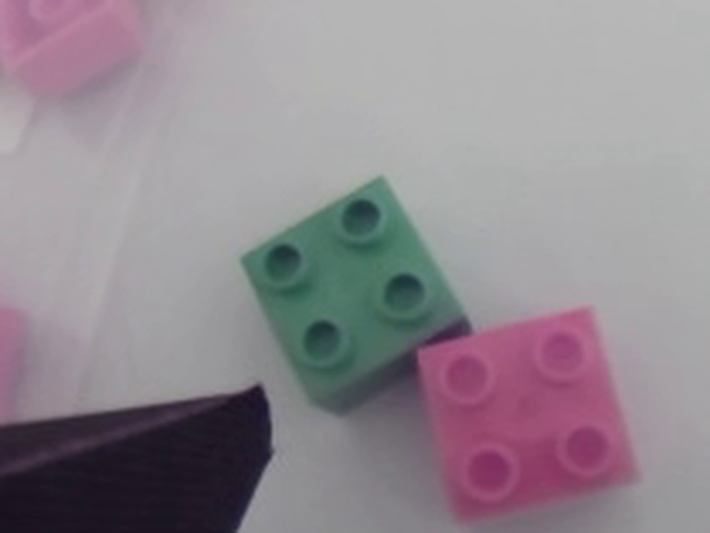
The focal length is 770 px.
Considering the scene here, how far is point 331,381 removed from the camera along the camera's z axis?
0.435 ft

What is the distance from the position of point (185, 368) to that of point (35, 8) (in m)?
0.096

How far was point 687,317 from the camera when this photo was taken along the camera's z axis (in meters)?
0.138

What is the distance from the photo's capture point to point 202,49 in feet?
0.598

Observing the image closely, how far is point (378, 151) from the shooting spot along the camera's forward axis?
0.536 ft

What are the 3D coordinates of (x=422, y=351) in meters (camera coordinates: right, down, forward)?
(0.011, 0.014, 0.129)

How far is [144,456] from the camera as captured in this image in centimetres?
7.9

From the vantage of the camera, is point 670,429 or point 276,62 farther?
point 276,62

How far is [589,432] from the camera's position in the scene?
11.9 centimetres

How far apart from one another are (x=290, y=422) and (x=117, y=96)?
0.092 metres

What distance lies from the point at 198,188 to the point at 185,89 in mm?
27

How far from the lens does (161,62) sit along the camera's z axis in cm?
18.4

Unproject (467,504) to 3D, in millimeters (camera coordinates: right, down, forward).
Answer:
(17, 39, 121)

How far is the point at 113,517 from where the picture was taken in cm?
7.2

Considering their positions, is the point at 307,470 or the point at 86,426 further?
the point at 307,470

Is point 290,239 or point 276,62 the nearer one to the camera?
point 290,239

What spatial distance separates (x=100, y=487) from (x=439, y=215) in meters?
0.101

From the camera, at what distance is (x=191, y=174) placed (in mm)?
173

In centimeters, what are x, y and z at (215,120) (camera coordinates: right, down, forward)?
(-3.3, -3.3, 17.6)

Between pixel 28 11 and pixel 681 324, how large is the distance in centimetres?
17.2

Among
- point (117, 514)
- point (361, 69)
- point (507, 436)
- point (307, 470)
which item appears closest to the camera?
point (117, 514)

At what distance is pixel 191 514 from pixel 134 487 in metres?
0.014

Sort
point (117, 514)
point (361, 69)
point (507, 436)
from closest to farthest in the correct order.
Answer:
point (117, 514) < point (507, 436) < point (361, 69)
